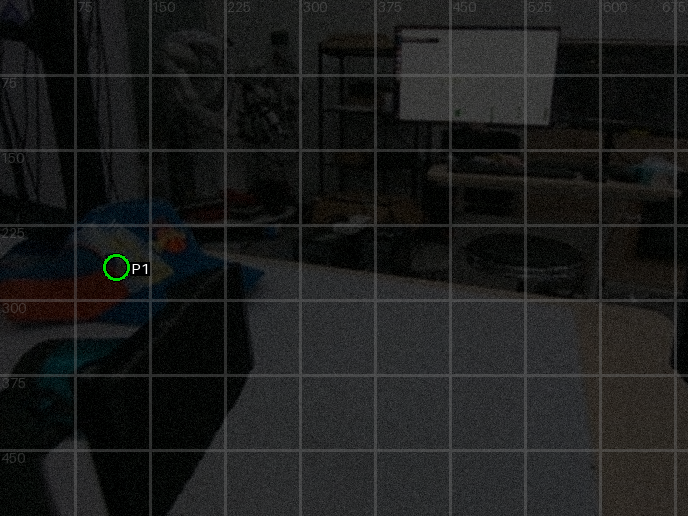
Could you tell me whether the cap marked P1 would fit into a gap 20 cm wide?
yes
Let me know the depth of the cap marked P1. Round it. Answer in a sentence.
It's roughly 42 cm from the lens.
